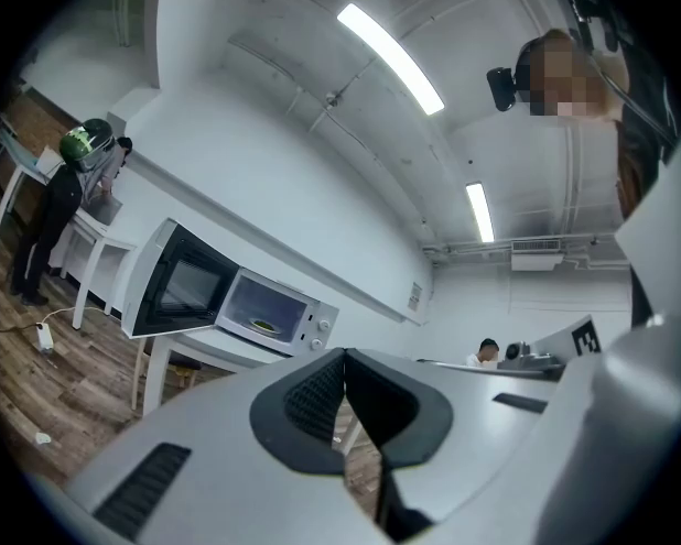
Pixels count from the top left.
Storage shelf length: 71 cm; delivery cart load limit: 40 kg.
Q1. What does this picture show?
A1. It shows a fisheye view past a gripper's jaws of a white-walled room with an open microwave on a white table and a few people around.

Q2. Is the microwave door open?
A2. Yes, the microwave door is open.

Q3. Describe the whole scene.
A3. A wide, tilted view looks over a grey and black gripper into a room with white walls, a wood-look floor and long ceiling lights. A microwave stands open on a white table, and people are at the left, in the background and at the upper right. One person on the left wears a green and black helmet.

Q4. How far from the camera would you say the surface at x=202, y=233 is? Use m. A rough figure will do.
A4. 1.4

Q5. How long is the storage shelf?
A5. The storage shelf is 71 cm long.

